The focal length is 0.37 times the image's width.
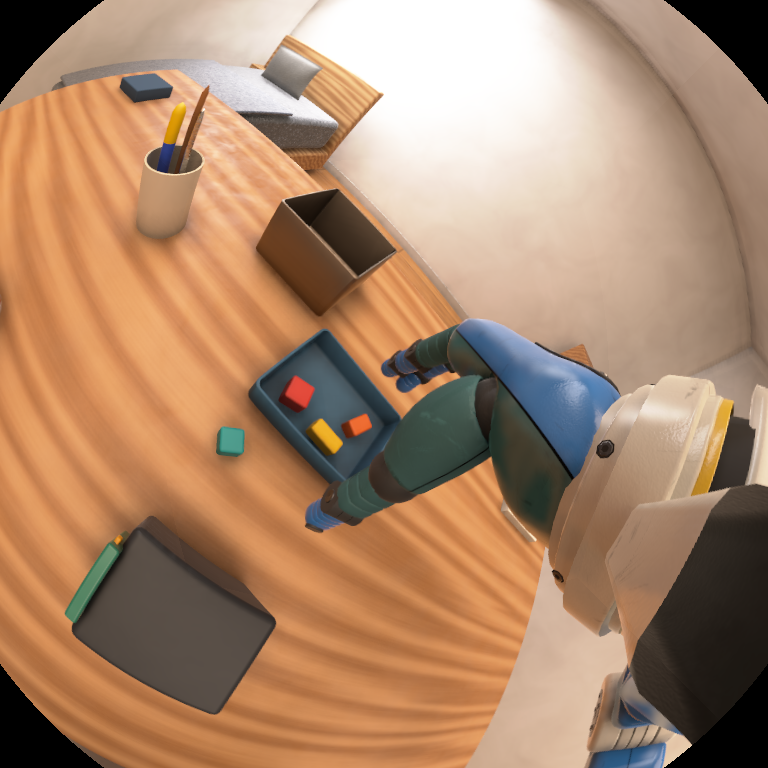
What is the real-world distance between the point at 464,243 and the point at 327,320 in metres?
1.996

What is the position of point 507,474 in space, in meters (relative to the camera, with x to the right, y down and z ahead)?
(0.032, 0.023, 0.066)

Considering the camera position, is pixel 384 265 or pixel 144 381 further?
pixel 384 265

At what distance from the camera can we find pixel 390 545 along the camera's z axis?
0.301m

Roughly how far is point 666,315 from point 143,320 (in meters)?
2.818

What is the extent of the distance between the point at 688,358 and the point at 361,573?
2997mm

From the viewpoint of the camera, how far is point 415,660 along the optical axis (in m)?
0.249

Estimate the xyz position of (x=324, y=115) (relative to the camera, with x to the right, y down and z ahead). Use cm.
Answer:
(-40.6, -183.2, 131.3)

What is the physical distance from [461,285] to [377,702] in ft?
7.907

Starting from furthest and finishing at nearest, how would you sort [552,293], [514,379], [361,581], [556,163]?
1. [552,293]
2. [556,163]
3. [361,581]
4. [514,379]

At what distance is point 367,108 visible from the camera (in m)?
1.303

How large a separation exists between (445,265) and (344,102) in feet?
4.996

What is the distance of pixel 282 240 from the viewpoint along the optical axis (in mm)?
289

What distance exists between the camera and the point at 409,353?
171mm

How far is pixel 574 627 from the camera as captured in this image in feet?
3.496

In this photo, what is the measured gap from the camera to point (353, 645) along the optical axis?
218 millimetres

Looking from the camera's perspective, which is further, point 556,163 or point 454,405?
point 556,163

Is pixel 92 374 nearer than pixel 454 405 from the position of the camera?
No

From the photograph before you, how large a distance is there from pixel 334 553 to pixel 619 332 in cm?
255.2

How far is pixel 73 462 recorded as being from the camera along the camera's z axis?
0.125 m

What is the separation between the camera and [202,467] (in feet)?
0.675

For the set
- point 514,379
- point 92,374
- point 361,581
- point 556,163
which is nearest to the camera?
point 514,379

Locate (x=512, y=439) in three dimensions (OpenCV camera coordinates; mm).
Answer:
(32, 14, 65)
